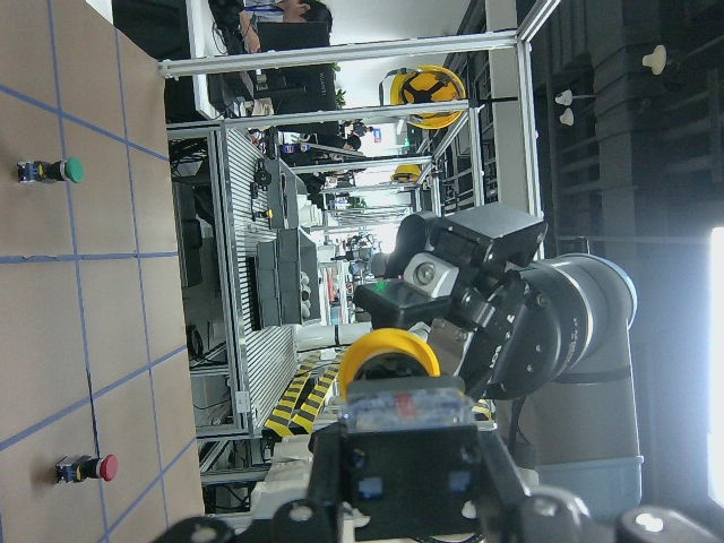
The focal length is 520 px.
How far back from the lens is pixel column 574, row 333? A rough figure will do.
About 29 cm.
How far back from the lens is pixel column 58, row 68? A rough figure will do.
About 86 cm.
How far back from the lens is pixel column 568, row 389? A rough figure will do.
About 38 cm.
